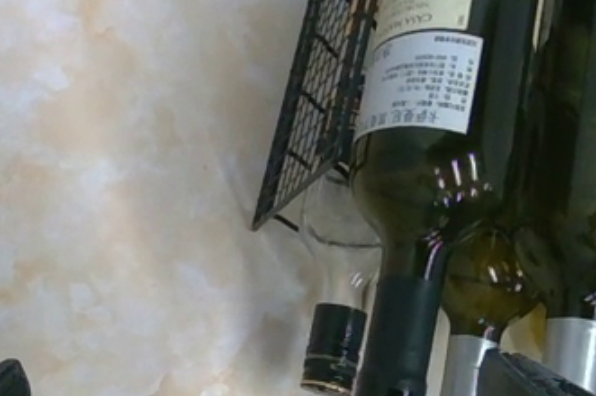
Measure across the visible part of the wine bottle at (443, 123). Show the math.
True size ≈ 6.6 cm
Opposite edges: (361, 108), (511, 136)
Size in pixels = sqrt((511 - 361)^2 + (136 - 108)^2) = 153 px
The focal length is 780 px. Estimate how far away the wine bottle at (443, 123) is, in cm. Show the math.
Depth = focal length * true size / size in pixels = 780 * 6.6 / 153 = 33.6 cm
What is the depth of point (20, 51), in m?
0.46
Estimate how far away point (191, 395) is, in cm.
45.6
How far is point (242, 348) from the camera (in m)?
0.47
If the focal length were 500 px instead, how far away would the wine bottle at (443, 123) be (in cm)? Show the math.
Depth = focal length * true size / size in pixels = 500 * 6.6 / 153 = 21.6 cm
